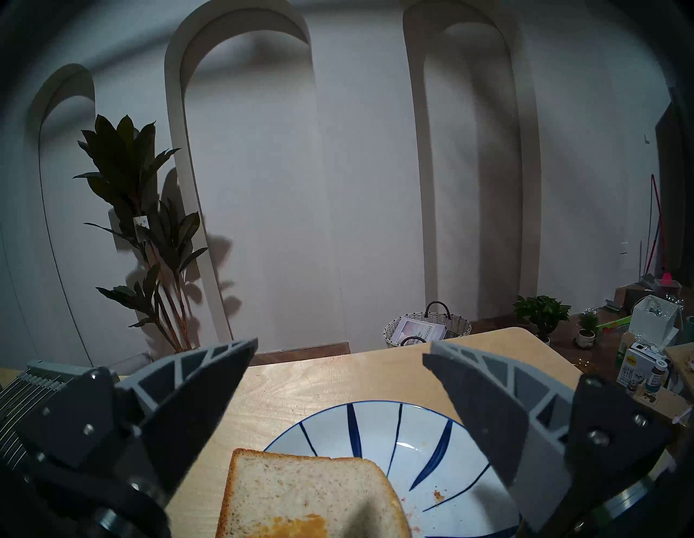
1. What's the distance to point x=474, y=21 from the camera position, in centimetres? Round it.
Roughly 135 centimetres.
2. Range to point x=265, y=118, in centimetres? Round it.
The depth is 144 centimetres.
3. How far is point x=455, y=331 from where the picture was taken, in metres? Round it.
Around 1.24 metres.
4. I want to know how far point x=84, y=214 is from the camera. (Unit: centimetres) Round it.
About 147 centimetres from the camera.
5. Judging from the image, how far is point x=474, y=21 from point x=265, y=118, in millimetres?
That's roughly 1483 millimetres.
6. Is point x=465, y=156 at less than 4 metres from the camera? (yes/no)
Yes
